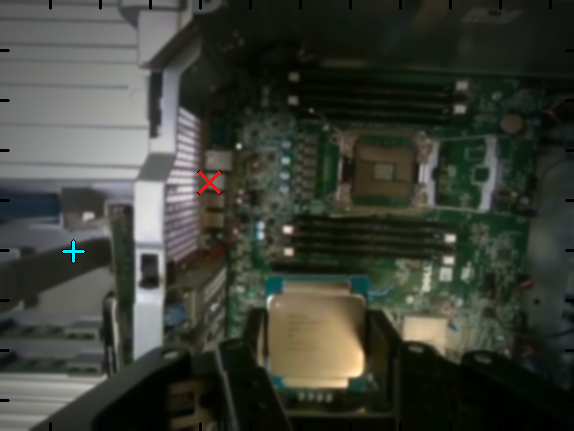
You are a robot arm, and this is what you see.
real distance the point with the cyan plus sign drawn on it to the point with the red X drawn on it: 14.0 cm
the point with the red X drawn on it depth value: 31.5 cm
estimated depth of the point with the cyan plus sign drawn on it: 31.8 cm
